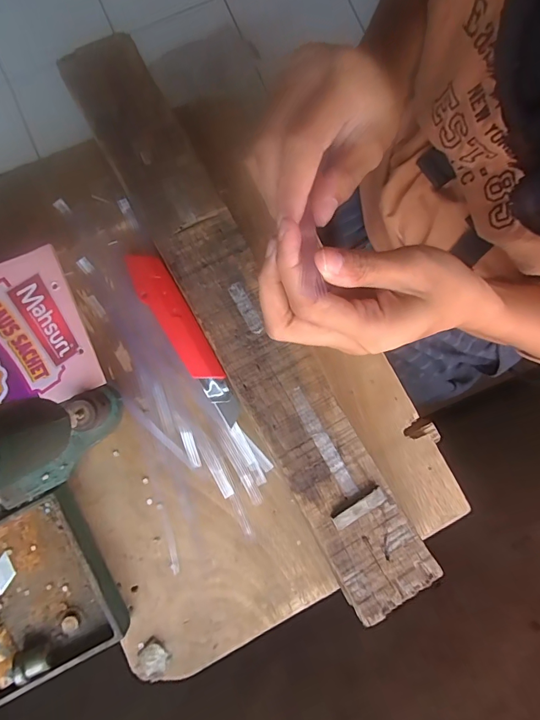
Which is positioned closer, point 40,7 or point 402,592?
point 402,592

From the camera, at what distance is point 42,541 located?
1.115ft

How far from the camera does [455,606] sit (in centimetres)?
47.0

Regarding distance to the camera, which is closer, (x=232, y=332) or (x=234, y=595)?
(x=232, y=332)

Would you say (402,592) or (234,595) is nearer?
(402,592)

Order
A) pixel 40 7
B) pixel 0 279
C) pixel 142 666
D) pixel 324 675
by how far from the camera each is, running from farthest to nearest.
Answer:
pixel 40 7 → pixel 324 675 → pixel 142 666 → pixel 0 279

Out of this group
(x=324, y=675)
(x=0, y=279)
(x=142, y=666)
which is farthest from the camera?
(x=324, y=675)

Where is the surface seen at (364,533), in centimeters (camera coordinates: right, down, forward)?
(7.1, 13.1, 33.1)

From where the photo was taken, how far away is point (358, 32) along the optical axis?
1.075 m

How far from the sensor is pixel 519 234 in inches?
10.68

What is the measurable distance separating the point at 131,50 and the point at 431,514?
47.9 centimetres

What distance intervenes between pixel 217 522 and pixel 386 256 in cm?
27.9

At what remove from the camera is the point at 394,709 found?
388mm

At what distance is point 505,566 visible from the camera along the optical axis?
1.641 feet

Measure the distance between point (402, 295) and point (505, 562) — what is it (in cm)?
45.0

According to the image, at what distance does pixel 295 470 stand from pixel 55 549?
0.209m

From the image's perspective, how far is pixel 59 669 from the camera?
33.1 centimetres

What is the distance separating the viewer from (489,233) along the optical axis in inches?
11.51

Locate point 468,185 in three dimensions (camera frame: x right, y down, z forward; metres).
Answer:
(0.145, -0.128, 0.301)

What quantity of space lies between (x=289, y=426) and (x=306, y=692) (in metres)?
0.296

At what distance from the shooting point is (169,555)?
1.189ft

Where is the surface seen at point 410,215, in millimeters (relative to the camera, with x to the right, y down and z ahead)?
(128, -133, 375)

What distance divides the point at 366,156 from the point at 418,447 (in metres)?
0.272
